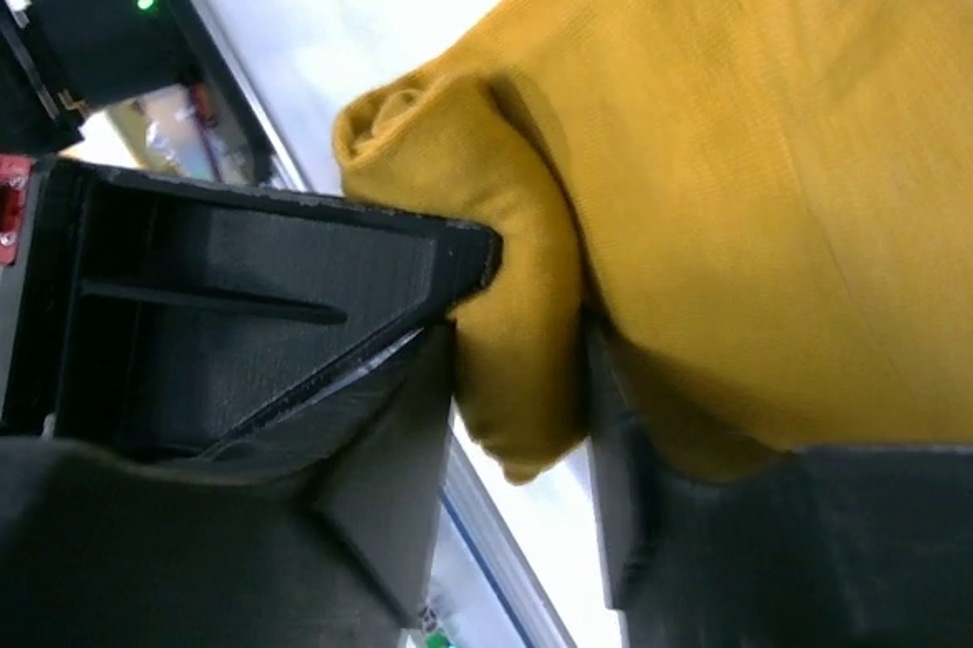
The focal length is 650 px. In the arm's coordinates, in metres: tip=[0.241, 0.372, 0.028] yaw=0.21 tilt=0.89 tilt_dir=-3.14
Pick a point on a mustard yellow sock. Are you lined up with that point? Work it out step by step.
Mustard yellow sock: at (750, 101)
Spot straight below the gripper: (565, 301)
Gap right in the picture ≈ 0.038 m
Gap up in the picture ≈ 0.070 m
Picture right, in the arm's axes = (cos(yaw), sin(yaw)) = (cos(0.21), sin(0.21)) = (0.978, 0.208)
Picture up, in the arm's axes = (-sin(yaw), cos(yaw)) = (-0.208, 0.978)
Move = gap right × picture right + gap up × picture up = 0.038 × (0.978, 0.208) + 0.070 × (-0.208, 0.978) = (0.023, 0.076) m
New position = tip + move = (0.241, 0.372) + (0.023, 0.076) = (0.264, 0.448) m
Distance to move = √(0.023² + 0.076²) = 0.079 m
Lined up (within 0.02 m)? 0.079 ≥ 0.02, so no
